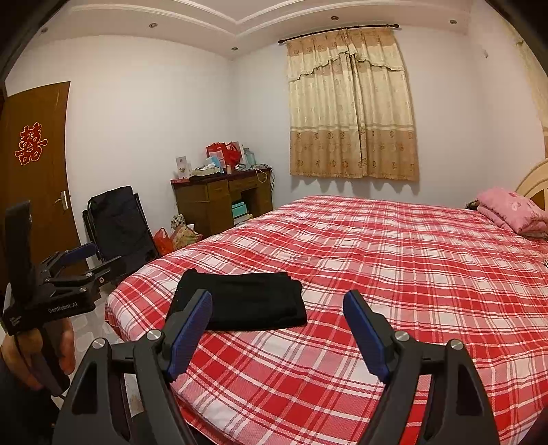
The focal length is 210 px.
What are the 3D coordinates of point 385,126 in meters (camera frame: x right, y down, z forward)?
(1.175, -1.176, 1.814)

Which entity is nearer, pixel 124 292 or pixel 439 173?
pixel 124 292

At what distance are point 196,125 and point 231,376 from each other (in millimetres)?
2716

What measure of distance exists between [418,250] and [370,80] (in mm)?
2135

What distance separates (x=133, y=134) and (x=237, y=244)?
1.926m

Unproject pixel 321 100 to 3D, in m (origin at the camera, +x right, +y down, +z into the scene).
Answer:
(0.537, -1.601, 2.072)

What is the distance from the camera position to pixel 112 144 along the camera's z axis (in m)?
1.453

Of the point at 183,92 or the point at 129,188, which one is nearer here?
the point at 129,188

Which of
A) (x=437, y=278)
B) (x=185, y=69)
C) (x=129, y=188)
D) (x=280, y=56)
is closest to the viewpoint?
(x=437, y=278)

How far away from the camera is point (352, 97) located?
6.059ft

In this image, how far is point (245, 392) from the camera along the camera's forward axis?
0.265 m

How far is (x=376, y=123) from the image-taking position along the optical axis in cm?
185.8

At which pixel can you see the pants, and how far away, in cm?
(240, 301), 43.2 cm

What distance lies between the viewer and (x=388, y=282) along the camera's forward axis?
0.485 meters

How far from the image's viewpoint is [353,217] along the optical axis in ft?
3.399

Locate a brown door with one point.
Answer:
(34, 164)

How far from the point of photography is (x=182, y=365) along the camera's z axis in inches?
3.11

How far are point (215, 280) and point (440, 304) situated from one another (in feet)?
1.800

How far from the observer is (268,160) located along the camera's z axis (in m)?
2.770
